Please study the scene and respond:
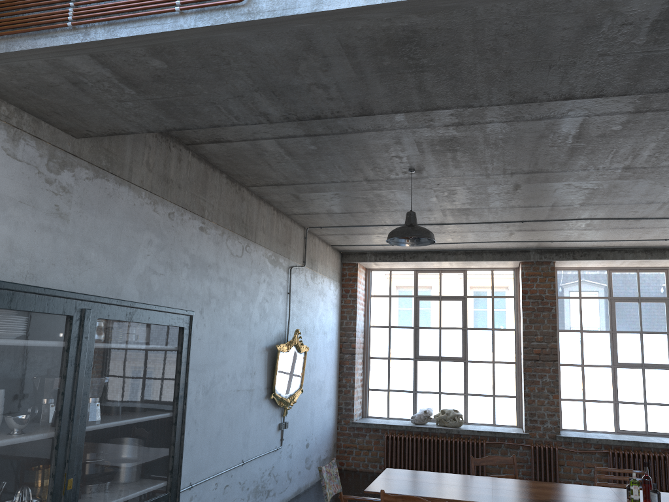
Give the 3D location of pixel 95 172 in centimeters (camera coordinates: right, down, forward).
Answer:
(-174, -57, 421)

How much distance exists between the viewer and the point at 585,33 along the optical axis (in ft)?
8.25

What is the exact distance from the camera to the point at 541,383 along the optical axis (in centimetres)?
965

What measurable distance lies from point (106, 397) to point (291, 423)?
5.02 meters

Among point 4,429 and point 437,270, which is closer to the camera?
point 4,429

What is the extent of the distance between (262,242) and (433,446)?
5.02 meters

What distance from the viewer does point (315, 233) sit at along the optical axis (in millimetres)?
9280

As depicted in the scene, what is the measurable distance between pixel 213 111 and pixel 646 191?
16.7 ft

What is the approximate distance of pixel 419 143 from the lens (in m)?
5.19

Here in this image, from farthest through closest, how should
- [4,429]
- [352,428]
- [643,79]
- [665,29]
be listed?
1. [352,428]
2. [643,79]
3. [4,429]
4. [665,29]

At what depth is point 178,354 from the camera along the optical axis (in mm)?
4199

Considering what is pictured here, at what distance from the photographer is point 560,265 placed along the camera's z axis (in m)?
10.3

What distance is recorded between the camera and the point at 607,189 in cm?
639

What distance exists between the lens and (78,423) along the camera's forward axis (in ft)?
10.3

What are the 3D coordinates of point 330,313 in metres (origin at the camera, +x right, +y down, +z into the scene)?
(-0.06, 1.09, 10.14)

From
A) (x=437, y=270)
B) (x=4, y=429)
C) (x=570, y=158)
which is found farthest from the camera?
(x=437, y=270)

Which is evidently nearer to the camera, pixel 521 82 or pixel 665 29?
pixel 665 29

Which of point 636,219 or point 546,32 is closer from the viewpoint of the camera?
point 546,32

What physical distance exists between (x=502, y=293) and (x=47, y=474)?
9.12m

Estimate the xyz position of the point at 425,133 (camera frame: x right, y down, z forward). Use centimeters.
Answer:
(78, -100, 496)

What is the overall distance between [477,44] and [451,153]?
2.82 meters

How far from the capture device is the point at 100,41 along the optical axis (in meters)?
2.73

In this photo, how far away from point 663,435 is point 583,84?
8.86 meters
